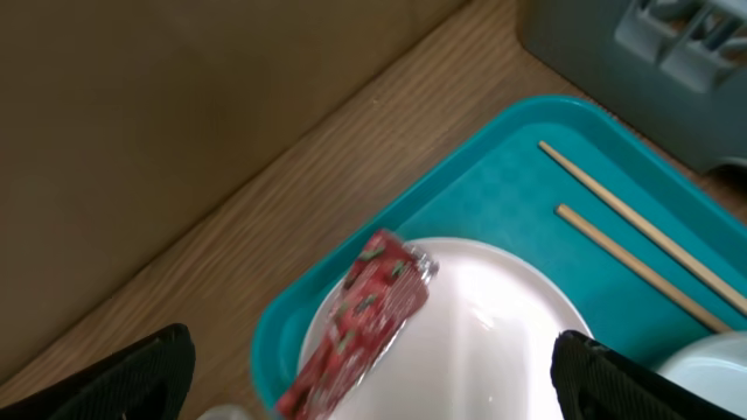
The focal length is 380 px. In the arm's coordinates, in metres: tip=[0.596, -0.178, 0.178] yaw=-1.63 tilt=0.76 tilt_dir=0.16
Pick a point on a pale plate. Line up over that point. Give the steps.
Pale plate: pixel (462, 369)
Going straight down, the gripper lands at: (423, 329)
Offset right in the picture ~ 0.025 m
Offset up in the picture ~ -0.026 m
Picture right, in the arm's axes = (cos(yaw), sin(yaw)) = (cos(-1.63), sin(-1.63)) = (-0.059, -0.998)
Picture up, in the arm's axes = (-sin(yaw), cos(yaw)) = (0.998, -0.059)
Move = offset right * picture right + offset up * picture up = 0.025 * (-0.059, -0.998) + (-0.026) * (0.998, -0.059) = (-0.027, -0.023) m
New position = tip + move = (0.596, -0.178) + (-0.027, -0.023) = (0.569, -0.201) m
Length of the move = sqrt((-0.027)**2 + (-0.023)**2) = 0.035 m
Lined up already (within 0.02 m)? 0.035 >= 0.02, so no
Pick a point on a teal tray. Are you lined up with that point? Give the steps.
Teal tray: pixel (486, 197)
Going straight down, the gripper lands at: (423, 329)
Offset right in the picture ~ 0.047 m
Offset up in the picture ~ 0.090 m
Picture right, in the arm's axes = (cos(yaw), sin(yaw)) = (cos(-1.63), sin(-1.63)) = (-0.059, -0.998)
Picture up, in the arm's axes = (-sin(yaw), cos(yaw)) = (0.998, -0.059)
Move = offset right * picture right + offset up * picture up = 0.047 * (-0.059, -0.998) + 0.090 * (0.998, -0.059) = (0.087, -0.052) m
New position = tip + move = (0.596, -0.178) + (0.087, -0.052) = (0.683, -0.230) m
Length of the move = sqrt(0.087**2 + (-0.052)**2) = 0.101 m
Lined up (within 0.02 m)? 0.101 >= 0.02, so no
